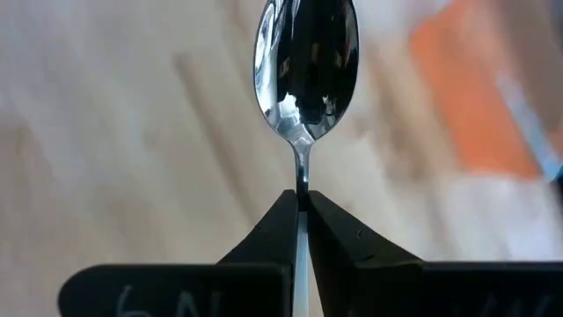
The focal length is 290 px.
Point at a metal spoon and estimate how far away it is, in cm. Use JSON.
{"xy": [305, 53], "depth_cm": 9.7}
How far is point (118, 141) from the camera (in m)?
0.172
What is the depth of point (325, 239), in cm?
8.1
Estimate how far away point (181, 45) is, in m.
0.192
